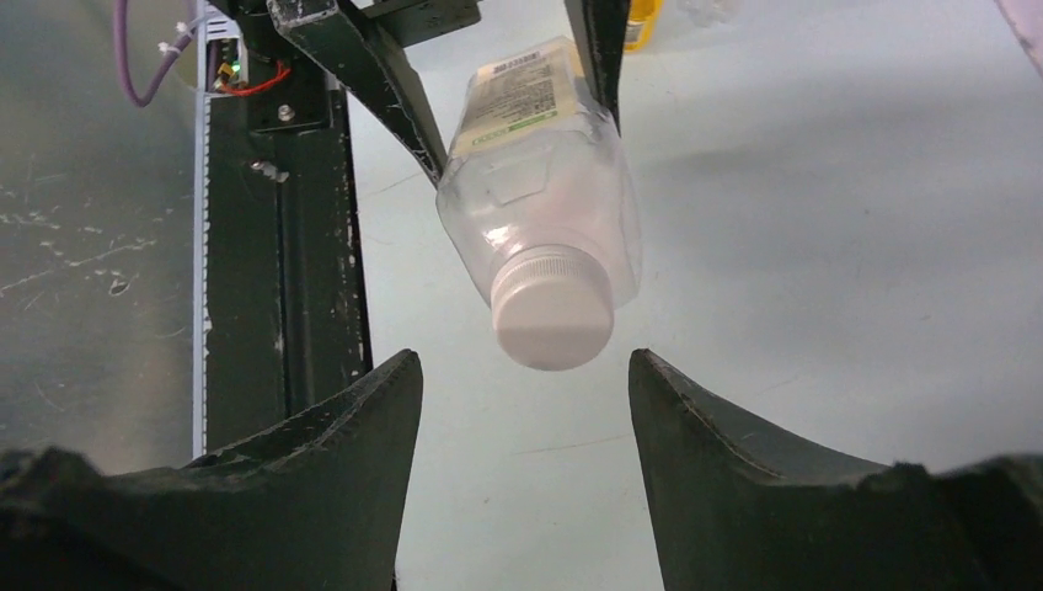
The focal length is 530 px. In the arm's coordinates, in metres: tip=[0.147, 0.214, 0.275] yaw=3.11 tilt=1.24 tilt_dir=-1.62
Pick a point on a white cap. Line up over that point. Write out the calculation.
White cap: at (552, 288)
Going straight down, the gripper lands at: (510, 442)
Offset right in the picture ≈ 0.009 m
Offset up in the picture ≈ 0.022 m
Picture right, in the arm's axes = (cos(yaw), sin(yaw)) = (cos(3.11), sin(3.11)) = (-1.000, 0.032)
Picture up, in the arm's axes = (-sin(yaw), cos(yaw)) = (-0.032, -1.000)
Move = offset right × picture right + offset up × picture up = 0.009 × (-1.000, 0.032) + 0.022 × (-0.032, -1.000) = (-0.010, -0.022) m
Goal = tip + move = (0.147, 0.214) + (-0.010, -0.022) = (0.137, 0.192) m
Distance to move = √((-0.010)² + (-0.022)²) = 0.024 m
Lined up to begin with (within 0.02 m)? 0.024 ≥ 0.02, so no
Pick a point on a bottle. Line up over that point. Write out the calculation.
Bottle: at (538, 208)
Going straight down, the gripper lands at: (510, 442)
Offset right in the picture ≈ 0.006 m
Offset up in the picture ≈ 0.055 m
Picture right, in the arm's axes = (cos(yaw), sin(yaw)) = (cos(3.11), sin(3.11)) = (-1.000, 0.032)
Picture up, in the arm's axes = (-sin(yaw), cos(yaw)) = (-0.032, -1.000)
Move = offset right × picture right + offset up × picture up = 0.006 × (-1.000, 0.032) + 0.055 × (-0.032, -1.000) = (-0.008, -0.055) m
Goal = tip + move = (0.147, 0.214) + (-0.008, -0.055) = (0.139, 0.159) m
Distance to move = √((-0.008)² + (-0.055)²) = 0.056 m
Lined up to begin with (within 0.02 m)? 0.056 ≥ 0.02, so no
